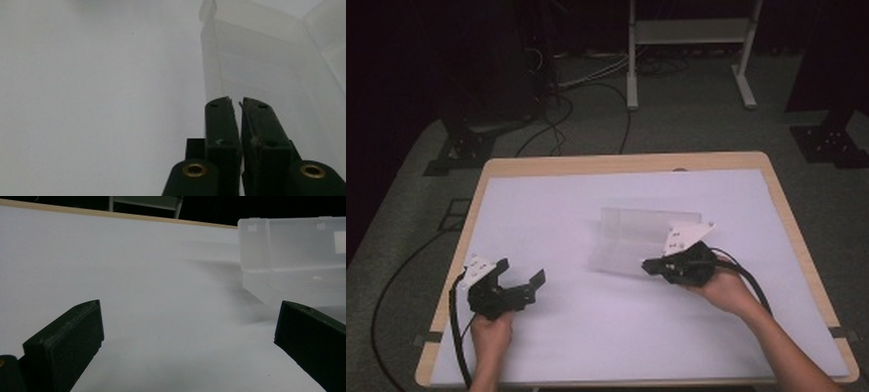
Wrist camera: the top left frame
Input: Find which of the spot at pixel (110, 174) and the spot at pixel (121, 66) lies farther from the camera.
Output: The spot at pixel (121, 66).
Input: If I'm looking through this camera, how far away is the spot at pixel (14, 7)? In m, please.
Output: Approx. 0.262 meters.
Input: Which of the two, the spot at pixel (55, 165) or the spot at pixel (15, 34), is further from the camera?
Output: The spot at pixel (15, 34).
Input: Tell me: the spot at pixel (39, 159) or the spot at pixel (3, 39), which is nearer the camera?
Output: The spot at pixel (39, 159).
